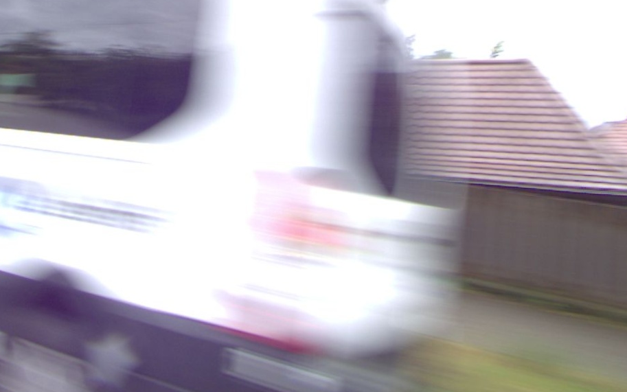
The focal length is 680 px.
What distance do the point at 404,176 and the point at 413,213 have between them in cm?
30

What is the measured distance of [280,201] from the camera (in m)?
2.47

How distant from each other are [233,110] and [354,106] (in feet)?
1.76

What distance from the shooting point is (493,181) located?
907cm

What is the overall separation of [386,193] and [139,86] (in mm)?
1167

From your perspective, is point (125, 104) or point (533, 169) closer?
point (125, 104)

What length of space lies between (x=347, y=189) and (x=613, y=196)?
6.52m

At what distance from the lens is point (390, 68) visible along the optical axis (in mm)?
3198

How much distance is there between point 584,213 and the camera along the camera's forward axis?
28.7ft

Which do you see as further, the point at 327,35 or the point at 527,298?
the point at 527,298

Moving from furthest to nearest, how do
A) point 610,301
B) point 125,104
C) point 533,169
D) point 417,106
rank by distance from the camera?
point 533,169
point 610,301
point 417,106
point 125,104

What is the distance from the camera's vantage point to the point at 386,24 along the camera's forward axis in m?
3.06

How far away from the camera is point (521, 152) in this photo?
953 cm

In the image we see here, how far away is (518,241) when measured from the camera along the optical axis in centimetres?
835

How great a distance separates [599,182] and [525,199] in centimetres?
108

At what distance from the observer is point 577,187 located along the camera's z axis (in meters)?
8.65

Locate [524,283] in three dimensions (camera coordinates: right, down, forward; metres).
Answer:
(2.42, 0.95, 8.30)

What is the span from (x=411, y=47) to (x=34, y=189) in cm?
189

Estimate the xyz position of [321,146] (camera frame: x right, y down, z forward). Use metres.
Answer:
(0.03, -0.18, 2.57)

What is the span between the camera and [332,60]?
252 cm

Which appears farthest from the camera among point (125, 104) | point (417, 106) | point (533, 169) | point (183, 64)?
point (533, 169)

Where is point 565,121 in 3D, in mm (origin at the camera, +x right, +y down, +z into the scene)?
(3455, -1013, 9710)
